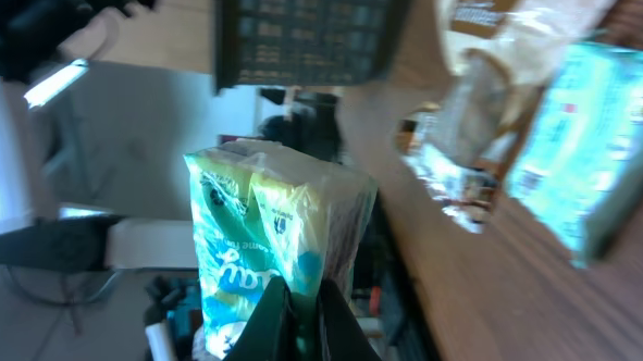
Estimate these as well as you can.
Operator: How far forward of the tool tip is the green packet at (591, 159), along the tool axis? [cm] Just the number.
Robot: 10.0
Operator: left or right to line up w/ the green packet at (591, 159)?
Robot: right
